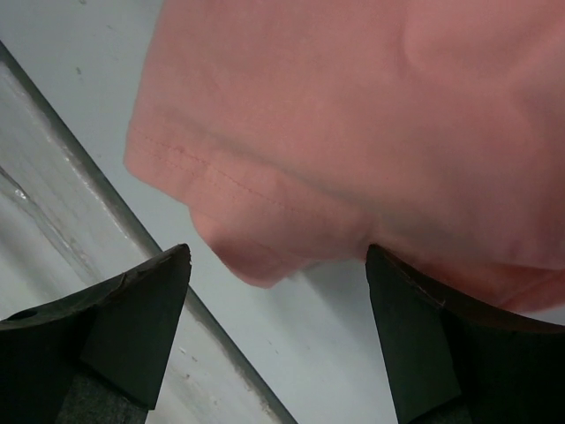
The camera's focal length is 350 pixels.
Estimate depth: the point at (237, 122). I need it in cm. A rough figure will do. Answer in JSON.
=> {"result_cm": 13}
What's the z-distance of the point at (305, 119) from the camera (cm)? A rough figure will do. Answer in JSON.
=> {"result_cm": 12}
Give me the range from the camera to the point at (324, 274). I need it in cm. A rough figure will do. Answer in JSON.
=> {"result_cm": 17}
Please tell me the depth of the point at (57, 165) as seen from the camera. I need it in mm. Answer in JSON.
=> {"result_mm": 239}
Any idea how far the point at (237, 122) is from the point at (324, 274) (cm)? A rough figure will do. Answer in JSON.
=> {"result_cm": 8}
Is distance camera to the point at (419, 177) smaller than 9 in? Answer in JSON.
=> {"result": true}
